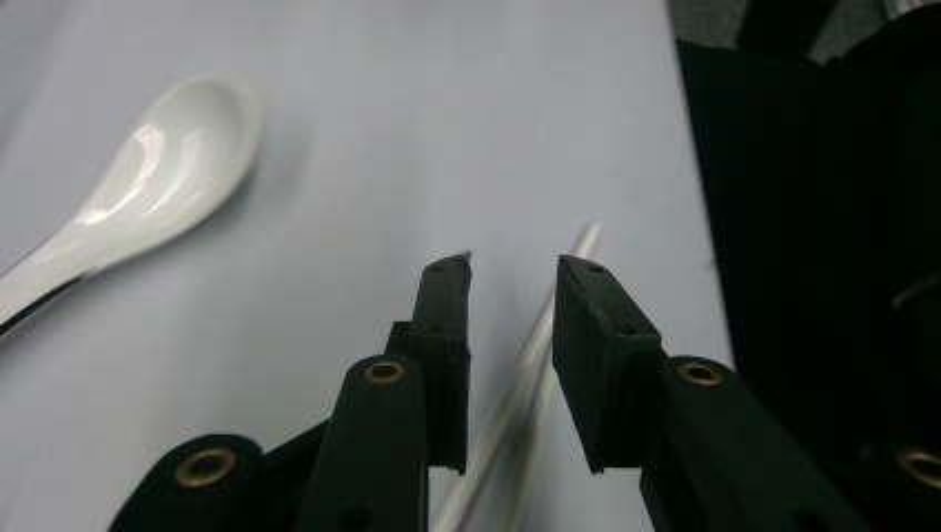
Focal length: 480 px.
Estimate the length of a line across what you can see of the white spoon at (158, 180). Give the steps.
Real span ≈ 9.6 cm
Edges: (13, 326), (251, 88)
Span in the image = √((251 - 13)² + (326 - 88)²) = 337 px
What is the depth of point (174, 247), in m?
0.15
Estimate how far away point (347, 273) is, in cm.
14.9
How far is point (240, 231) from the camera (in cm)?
15.5
